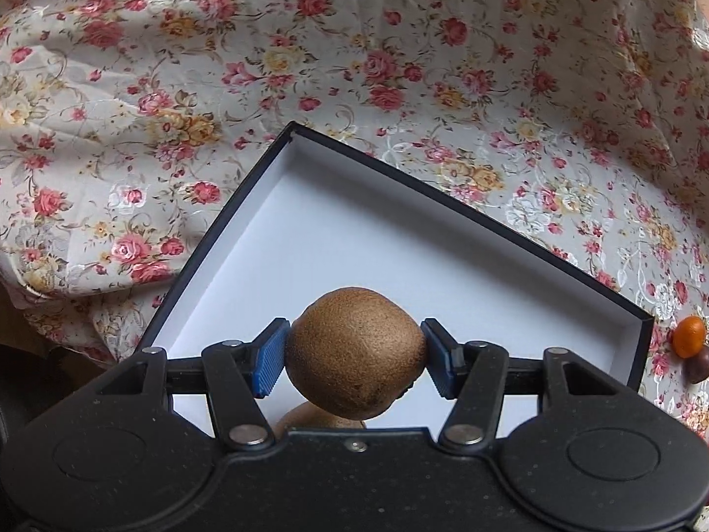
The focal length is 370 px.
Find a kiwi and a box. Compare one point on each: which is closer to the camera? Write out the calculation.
Kiwi: pixel (355, 349), depth ≈ 11.5 cm
Box: pixel (323, 216), depth ≈ 26.6 cm
Depths: 11.5 < 26.6
Closer: kiwi
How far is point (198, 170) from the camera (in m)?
0.27
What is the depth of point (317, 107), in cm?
29.1
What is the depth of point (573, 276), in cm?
22.5
